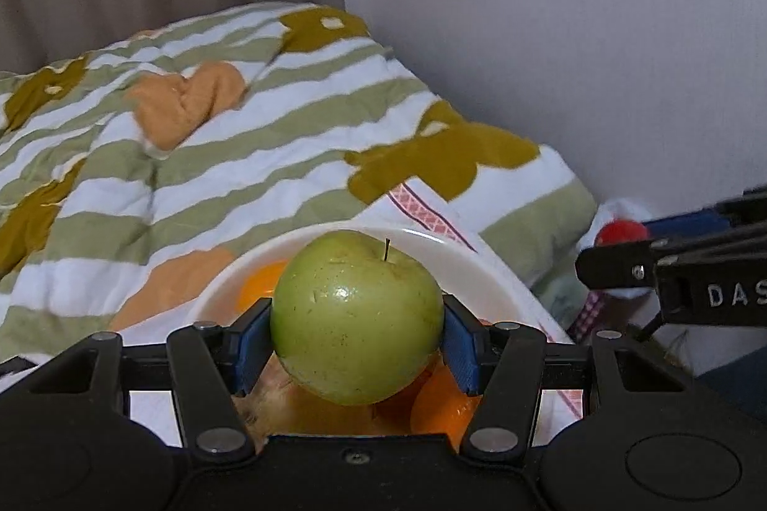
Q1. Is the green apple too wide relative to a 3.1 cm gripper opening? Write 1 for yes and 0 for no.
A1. 1

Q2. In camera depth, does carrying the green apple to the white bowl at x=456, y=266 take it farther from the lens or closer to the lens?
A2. farther

